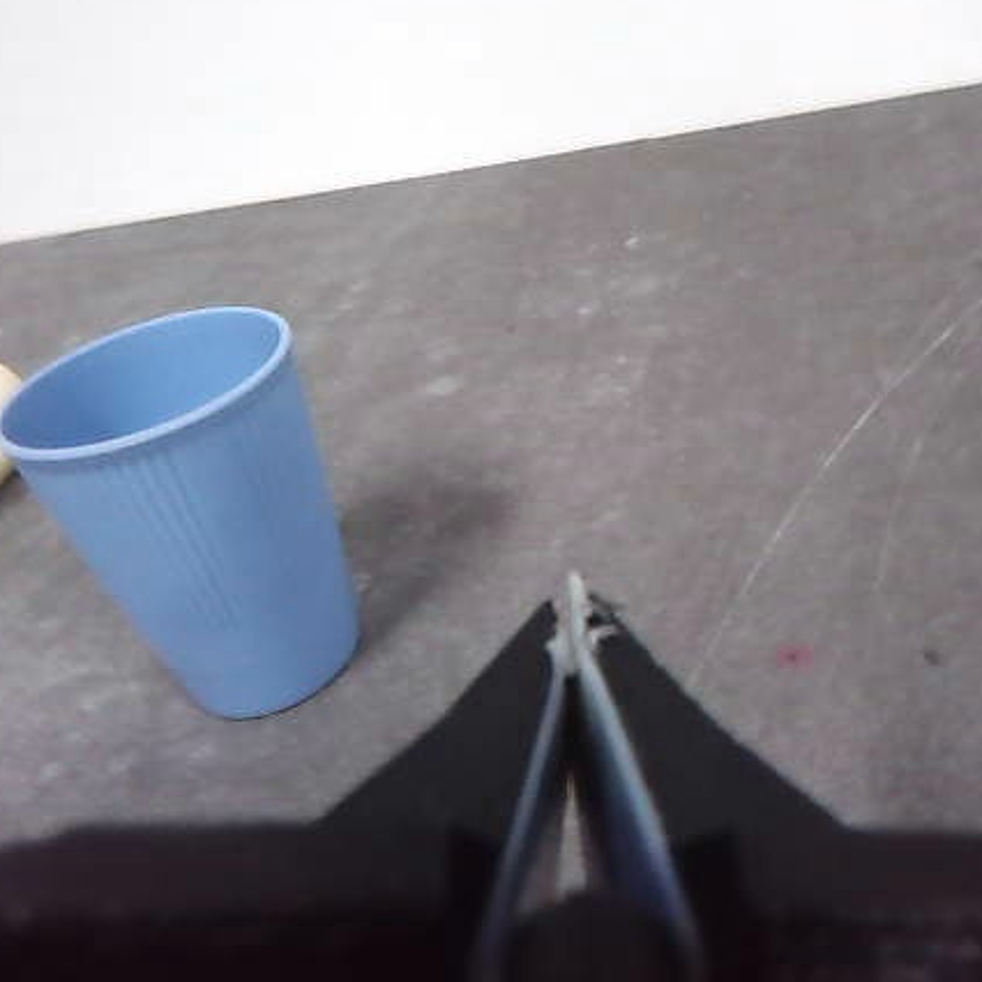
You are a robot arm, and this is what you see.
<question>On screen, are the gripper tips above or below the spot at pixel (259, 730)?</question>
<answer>above</answer>
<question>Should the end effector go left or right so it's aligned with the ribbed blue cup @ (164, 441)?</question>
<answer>left</answer>
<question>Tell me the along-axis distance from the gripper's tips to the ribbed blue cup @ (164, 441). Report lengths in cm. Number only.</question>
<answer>12.4</answer>
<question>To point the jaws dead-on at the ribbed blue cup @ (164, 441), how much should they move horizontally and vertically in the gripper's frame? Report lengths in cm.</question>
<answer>10.1 left and 2.4 down</answer>
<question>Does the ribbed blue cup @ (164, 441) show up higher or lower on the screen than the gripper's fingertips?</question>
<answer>higher</answer>
